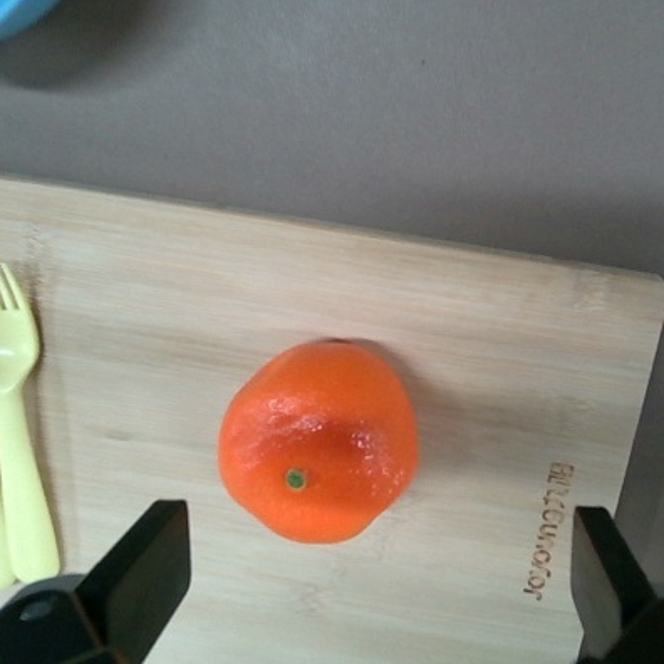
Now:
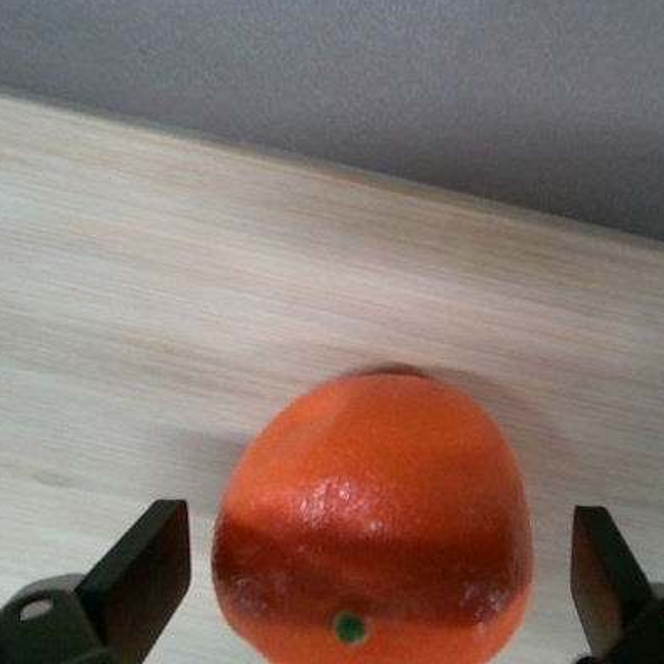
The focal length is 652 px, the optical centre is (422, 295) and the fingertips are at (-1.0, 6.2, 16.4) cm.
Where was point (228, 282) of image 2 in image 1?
[224, 293]
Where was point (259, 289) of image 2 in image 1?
[242, 296]
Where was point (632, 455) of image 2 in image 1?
[493, 390]
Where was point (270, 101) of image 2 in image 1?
[245, 180]
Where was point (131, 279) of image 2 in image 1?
[164, 296]
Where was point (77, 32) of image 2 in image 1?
[126, 148]
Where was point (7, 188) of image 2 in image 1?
[87, 245]
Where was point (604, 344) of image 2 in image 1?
[462, 316]
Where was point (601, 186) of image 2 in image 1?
[454, 217]
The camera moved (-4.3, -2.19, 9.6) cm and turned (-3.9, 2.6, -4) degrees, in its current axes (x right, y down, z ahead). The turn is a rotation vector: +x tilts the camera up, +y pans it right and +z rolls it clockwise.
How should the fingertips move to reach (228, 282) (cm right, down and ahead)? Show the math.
In image 1: (224, 293)
Lens distortion: small
With the camera's turn undone = (224, 293) rotated by (3.9, -2.6, 4) degrees = (193, 233)
Shift in y = 233 - 282 = -49 px
Pixels from centre = 233 - 295 = -62 px
Depth = (focal length * move down - pixels from centre * move ahead) / shift = (652 * (-2.19) - (-62) * 9.6) / (-49) = (-1427.88 - (-595.2)) / (-49) = -832.68 / (-49) = 17.0 cm
Right of the camera = (x - centre x) * depth / focal length = (228 - 422) * 17.0 / 652 = -5.1 cm
Down from the camera = (y - centre y) * depth / focal length = (282 - 295) * 17.0 / 652 = -0.3 cm
From the fingertips = (right, down, depth) - fingertips = (-5.1, -0.3, 17.0) - (-1.0, 6.2, 16.4) = (-4.1, -6.5, 0.6) cm
Between the fingers? no
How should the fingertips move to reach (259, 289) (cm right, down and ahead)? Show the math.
In image 1: (242, 296)
Lens distortion: small
With the camera's turn undone = (242, 296) rotated by (3.9, -2.6, 4) degrees = (211, 237)
Shift in y = 237 - 289 = -52 px
Pixels from centre = 237 - 295 = -58 px
Depth = (focal length * move down - pixels from centre * move ahead) / shift = (652 * (-2.19) - (-58) * 9.6) / (-52) = (-1427.88 - (-556.8)) / (-52) = -871.08 / (-52) = 16.8 cm
Right of the camera = (x - centre x) * depth / focal length = (259 - 422) * 16.8 / 652 = -4.2 cm
Down from the camera = (y - centre y) * depth / focal length = (289 - 295) * 16.8 / 652 = -0.2 cm
From the fingertips = (right, down, depth) - fingertips = (-4.2, -0.2, 16.8) - (-1.0, 6.2, 16.4) = (-3.2, -6.4, 0.4) cm
Between the fingers? no
